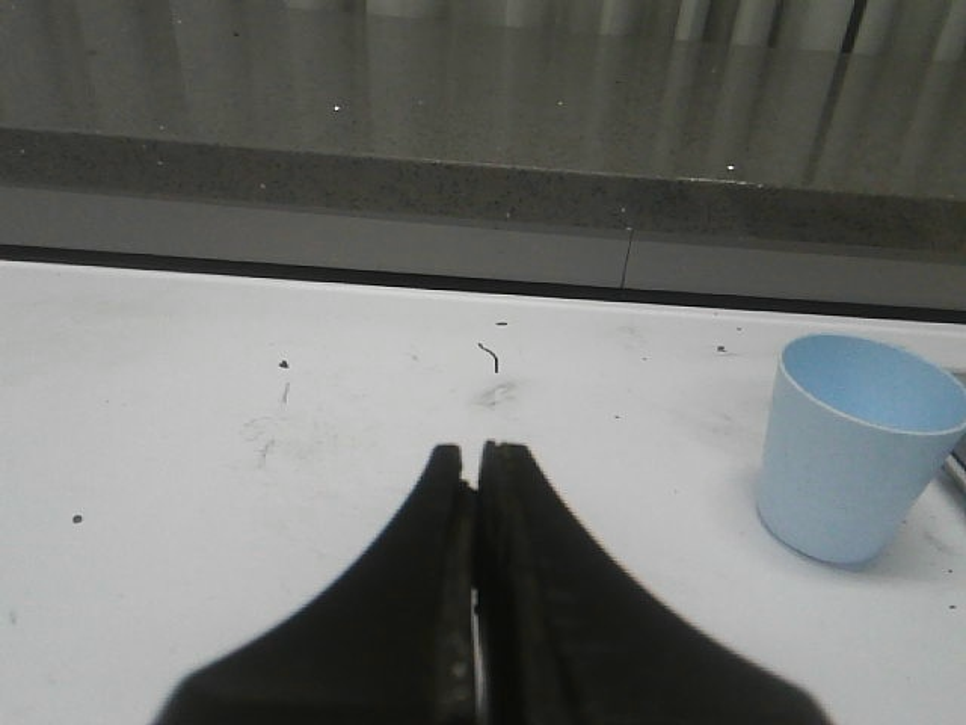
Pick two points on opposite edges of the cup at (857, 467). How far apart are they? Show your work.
Real span ≈ 10.4 cm
Opposite edges: (838, 565), (882, 343)
Span in pixels = √((882 − 838)² + (565 − 343)²) = 226 px
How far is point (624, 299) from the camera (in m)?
0.56
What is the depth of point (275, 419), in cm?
40.0
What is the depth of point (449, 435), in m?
0.40
